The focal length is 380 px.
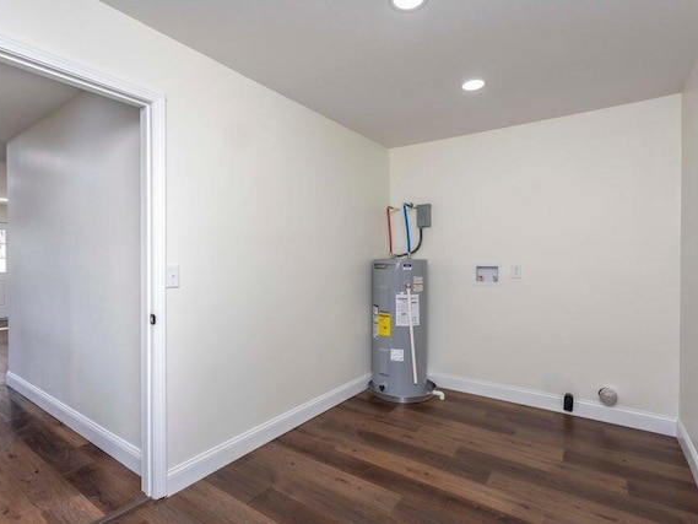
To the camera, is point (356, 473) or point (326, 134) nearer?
point (356, 473)

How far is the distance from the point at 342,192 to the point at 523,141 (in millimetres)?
1584

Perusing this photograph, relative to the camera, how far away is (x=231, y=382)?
2.38 m

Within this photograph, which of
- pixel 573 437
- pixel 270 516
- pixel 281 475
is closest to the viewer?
pixel 270 516

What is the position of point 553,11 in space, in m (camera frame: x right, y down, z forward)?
(0.94, -1.16, 1.80)

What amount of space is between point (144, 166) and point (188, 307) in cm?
79

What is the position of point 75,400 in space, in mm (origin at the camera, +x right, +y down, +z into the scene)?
(-1995, 1009, 2709)

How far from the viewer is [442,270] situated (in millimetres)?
3699

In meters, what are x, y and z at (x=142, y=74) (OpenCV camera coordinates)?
(-1.04, -0.95, 1.89)

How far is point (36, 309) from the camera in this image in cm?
313

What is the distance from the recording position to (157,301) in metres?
1.97

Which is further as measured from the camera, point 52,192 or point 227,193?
point 52,192

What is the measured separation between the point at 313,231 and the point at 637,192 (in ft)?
7.88

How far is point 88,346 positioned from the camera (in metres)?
2.57

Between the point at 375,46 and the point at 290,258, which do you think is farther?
the point at 290,258

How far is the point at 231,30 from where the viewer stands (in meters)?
1.92

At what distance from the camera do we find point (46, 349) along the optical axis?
9.89 ft

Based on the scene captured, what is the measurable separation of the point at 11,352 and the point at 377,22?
427 centimetres

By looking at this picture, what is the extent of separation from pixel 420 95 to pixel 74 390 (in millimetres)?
3272

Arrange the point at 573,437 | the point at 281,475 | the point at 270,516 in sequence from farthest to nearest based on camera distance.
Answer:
the point at 573,437 > the point at 281,475 > the point at 270,516

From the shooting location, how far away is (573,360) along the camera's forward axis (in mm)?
3116

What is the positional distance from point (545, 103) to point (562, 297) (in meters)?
1.50

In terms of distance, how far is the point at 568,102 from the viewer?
2.83 metres
